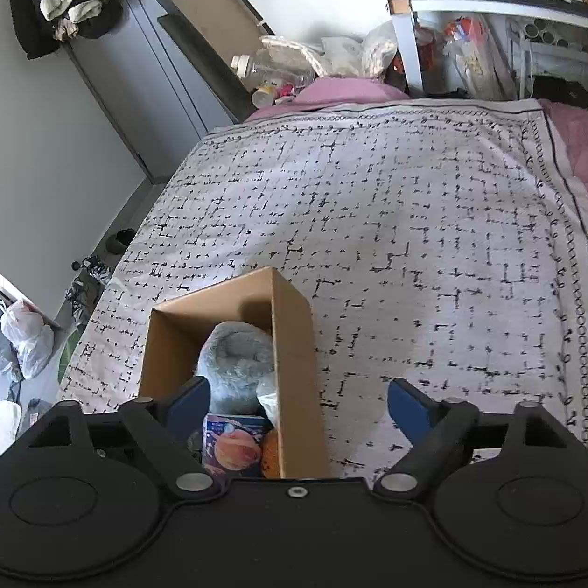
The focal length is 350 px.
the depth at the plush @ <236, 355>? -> Depth: 30.8 cm.
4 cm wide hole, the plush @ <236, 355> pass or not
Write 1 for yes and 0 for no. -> 0
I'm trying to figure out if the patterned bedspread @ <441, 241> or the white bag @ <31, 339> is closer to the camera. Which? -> That's the patterned bedspread.
